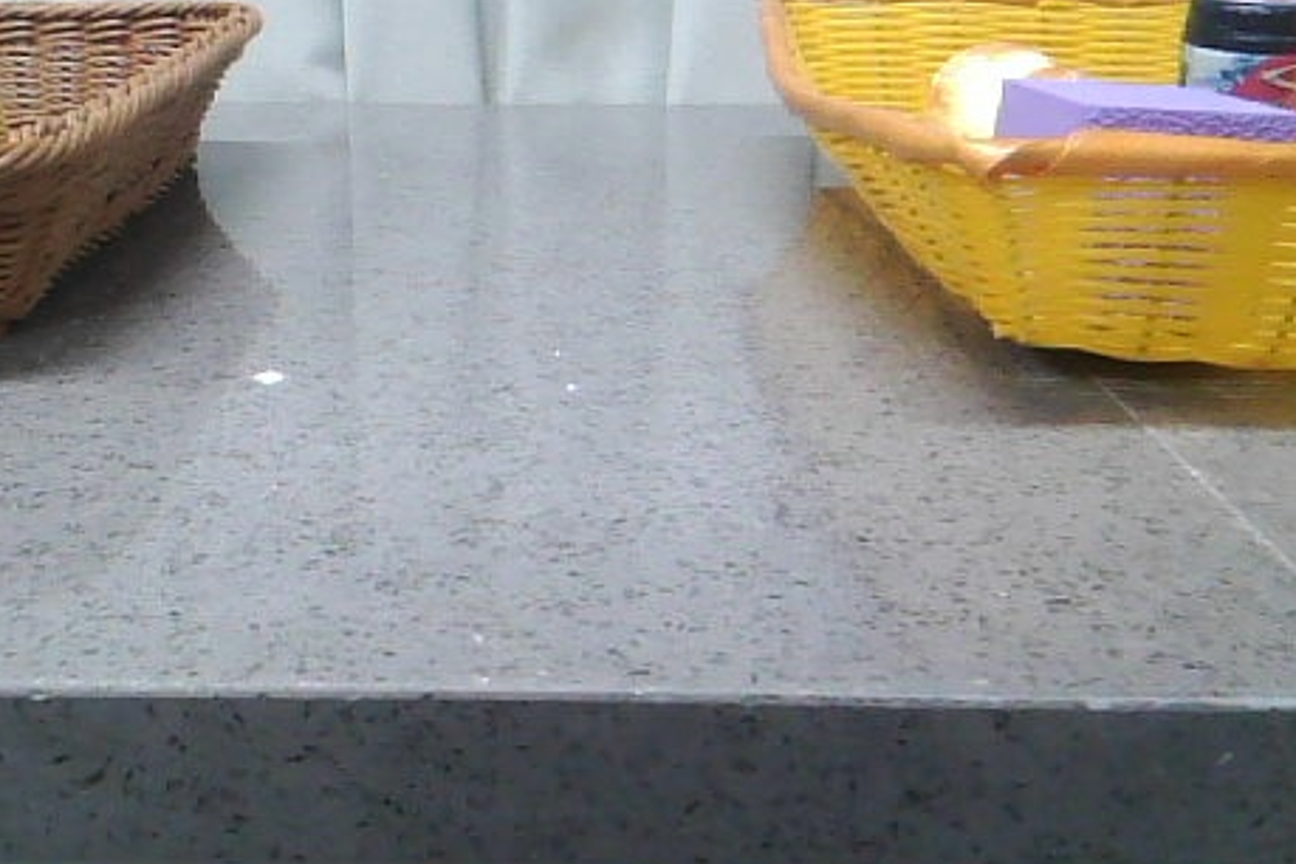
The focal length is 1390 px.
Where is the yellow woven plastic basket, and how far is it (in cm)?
(1209, 252), 34.2 cm
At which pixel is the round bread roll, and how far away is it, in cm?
(967, 91), 58.6 cm
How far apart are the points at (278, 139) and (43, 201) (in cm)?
48.4
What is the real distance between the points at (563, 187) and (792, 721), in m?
0.647
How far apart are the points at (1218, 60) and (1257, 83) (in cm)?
1.7
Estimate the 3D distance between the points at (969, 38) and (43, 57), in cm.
44.7
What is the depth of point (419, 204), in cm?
85.4
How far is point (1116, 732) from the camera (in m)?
0.250
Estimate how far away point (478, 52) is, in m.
0.827
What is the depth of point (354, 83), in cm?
83.6
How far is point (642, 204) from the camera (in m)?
0.872
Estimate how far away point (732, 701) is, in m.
0.251
